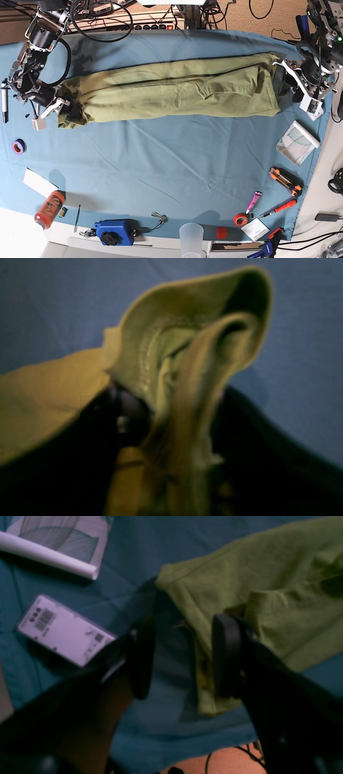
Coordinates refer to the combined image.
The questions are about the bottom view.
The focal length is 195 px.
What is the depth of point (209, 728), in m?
0.22
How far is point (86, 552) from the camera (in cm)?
22.8
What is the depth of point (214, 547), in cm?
22.9
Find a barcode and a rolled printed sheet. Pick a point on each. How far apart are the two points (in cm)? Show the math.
Barcode: pixel (44, 619), depth ≈ 21.0 cm
Rolled printed sheet: pixel (54, 545), depth ≈ 22.7 cm
Gap across the image ≈ 9.0 cm
Depth gap = 22.7 − 21.0 = 1.7 cm
Total distance = √(gap across the image² + depth gap²) = √(9.0² + 1.7²) = 9.2 cm
